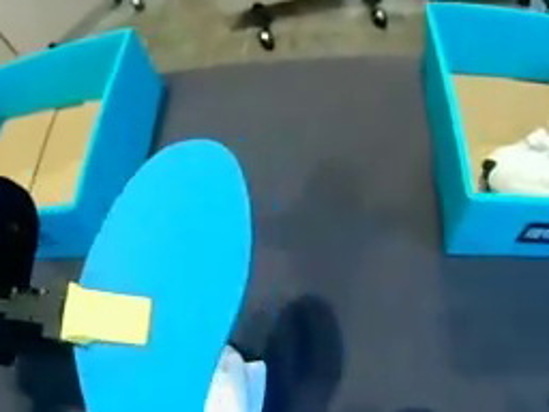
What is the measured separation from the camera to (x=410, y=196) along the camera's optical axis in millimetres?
561

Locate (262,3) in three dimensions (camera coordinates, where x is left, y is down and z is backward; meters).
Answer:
(0.048, -0.894, -1.839)

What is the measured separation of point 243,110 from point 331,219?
0.227m

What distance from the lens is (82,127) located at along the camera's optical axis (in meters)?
0.713

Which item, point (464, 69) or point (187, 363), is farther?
point (464, 69)

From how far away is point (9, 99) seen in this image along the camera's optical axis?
71.8 centimetres

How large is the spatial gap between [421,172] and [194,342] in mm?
458

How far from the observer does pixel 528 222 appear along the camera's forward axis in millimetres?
418

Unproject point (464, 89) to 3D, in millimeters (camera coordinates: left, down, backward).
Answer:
(-279, -184, -621)

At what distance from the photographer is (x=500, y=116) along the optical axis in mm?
591

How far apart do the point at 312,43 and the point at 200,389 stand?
1.810 metres

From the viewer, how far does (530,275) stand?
1.592 feet

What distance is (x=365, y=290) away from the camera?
0.513 meters

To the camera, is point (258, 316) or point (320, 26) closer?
point (258, 316)

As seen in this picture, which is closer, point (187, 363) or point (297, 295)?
point (187, 363)

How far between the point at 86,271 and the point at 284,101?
49.9 centimetres

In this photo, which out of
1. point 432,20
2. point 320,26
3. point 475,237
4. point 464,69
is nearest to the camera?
point 475,237

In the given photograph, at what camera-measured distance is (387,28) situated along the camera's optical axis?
1.806m

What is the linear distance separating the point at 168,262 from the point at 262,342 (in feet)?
1.061

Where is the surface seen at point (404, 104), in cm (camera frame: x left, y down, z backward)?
(-18.6, -15.3, -63.1)

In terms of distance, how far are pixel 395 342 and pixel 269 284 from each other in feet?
0.540

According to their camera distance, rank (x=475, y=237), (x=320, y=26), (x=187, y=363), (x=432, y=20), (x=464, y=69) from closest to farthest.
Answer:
1. (x=187, y=363)
2. (x=475, y=237)
3. (x=432, y=20)
4. (x=464, y=69)
5. (x=320, y=26)

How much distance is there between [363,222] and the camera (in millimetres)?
553
